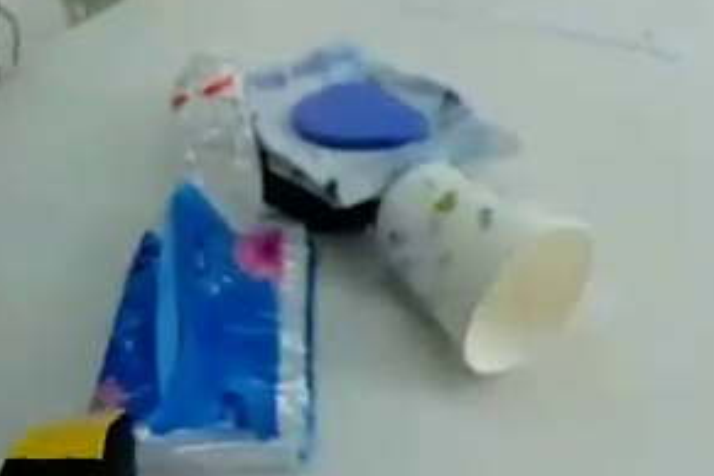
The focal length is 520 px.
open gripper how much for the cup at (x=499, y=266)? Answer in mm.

56

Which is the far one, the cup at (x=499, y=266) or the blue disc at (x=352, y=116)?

blue disc

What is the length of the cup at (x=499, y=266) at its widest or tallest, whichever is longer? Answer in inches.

3.7

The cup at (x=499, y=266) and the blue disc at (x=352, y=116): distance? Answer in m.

0.171

